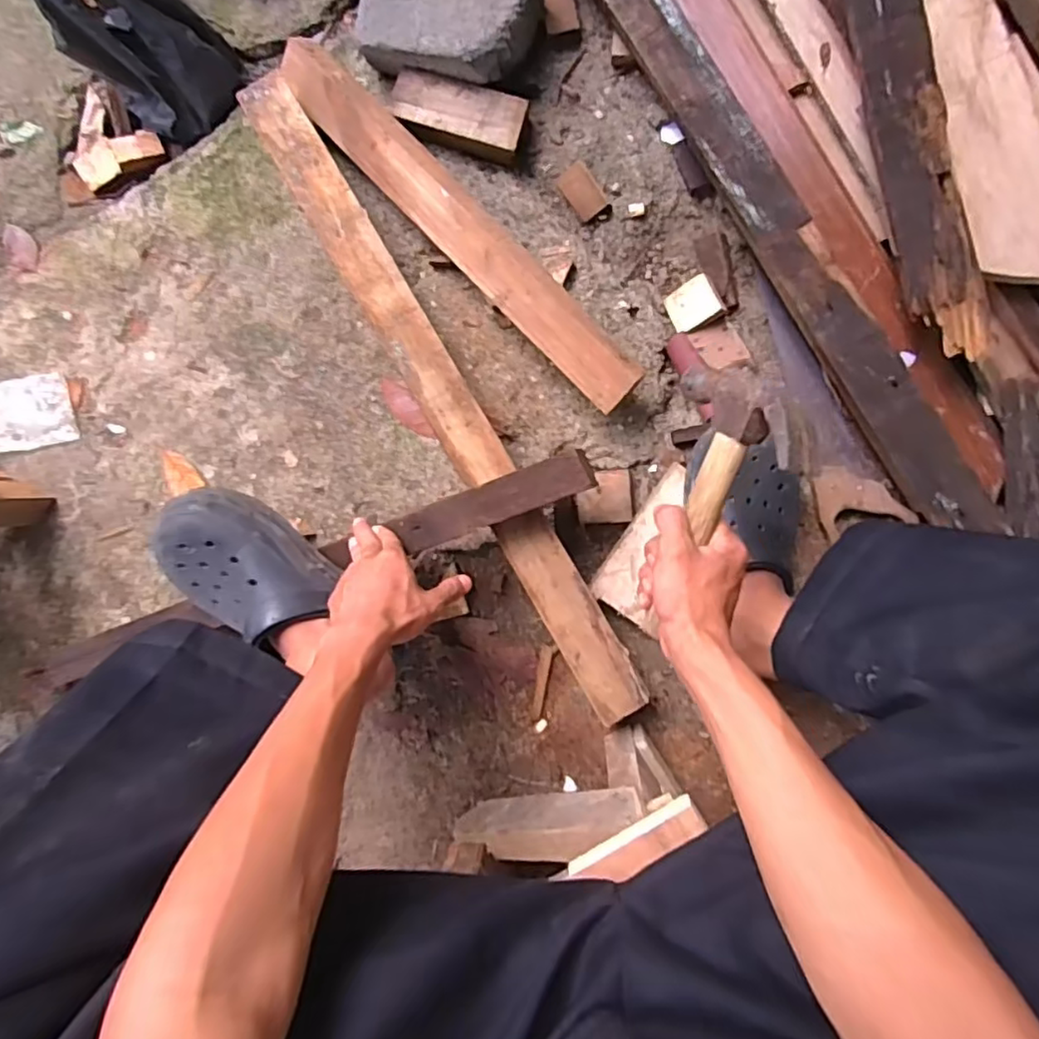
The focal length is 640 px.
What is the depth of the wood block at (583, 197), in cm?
75.3
